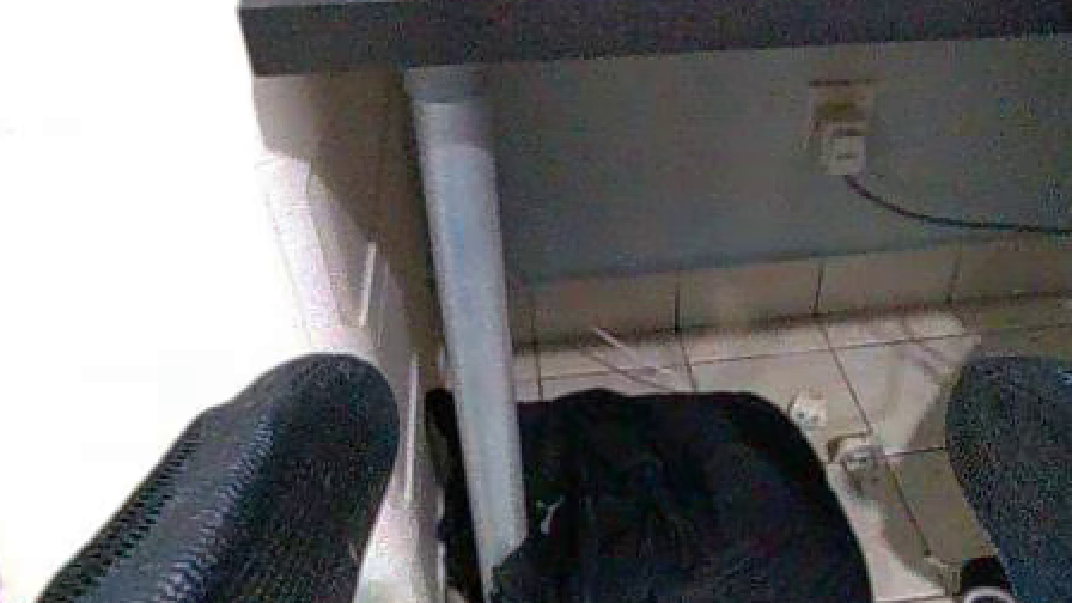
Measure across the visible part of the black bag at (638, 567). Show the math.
Physical size ~ 38.6 cm
Endpoints: (445, 561), (869, 575)
Size in pixels = sqrt((869 - 445)**2 + (575 - 561)**2) = 424 px
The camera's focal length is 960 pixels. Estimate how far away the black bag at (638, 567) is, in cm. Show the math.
Distance from the camera = focal length * physical size / size in pixels = 960 * 38.6 / 424 = 87.4 cm
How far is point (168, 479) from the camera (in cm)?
7.2
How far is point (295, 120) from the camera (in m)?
0.52
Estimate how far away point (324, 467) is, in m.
0.08
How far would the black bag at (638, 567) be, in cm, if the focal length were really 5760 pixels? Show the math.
Distance from the camera = focal length * physical size / size in pixels = 5760 * 38.6 / 424 = 524.4 cm
